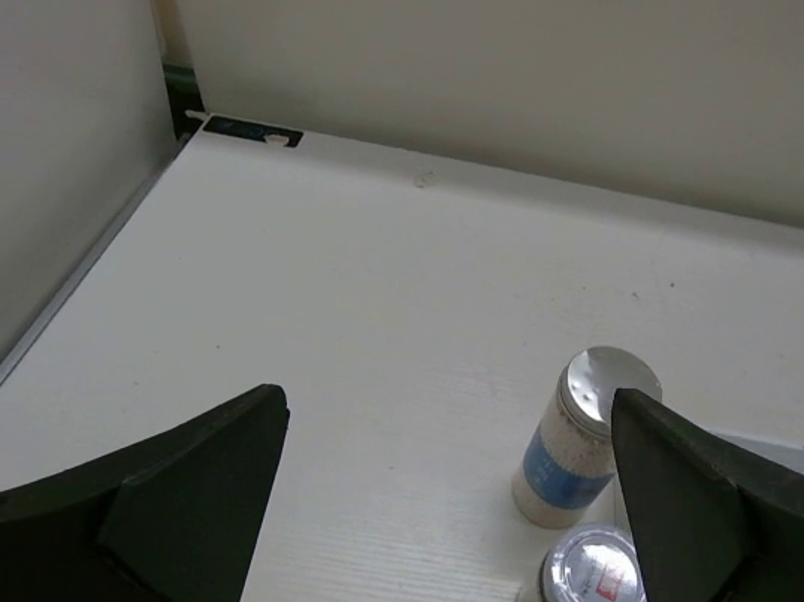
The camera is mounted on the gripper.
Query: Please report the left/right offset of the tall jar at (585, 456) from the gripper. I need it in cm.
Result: 7.4 cm right.
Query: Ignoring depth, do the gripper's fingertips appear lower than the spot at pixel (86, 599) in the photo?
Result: No.
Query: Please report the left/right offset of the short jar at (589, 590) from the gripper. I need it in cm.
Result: 7.1 cm right.
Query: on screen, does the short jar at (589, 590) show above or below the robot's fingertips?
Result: Below.
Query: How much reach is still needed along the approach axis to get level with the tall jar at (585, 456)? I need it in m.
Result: 0.082 m.
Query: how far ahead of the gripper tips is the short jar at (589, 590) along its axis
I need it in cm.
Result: 1.1 cm.
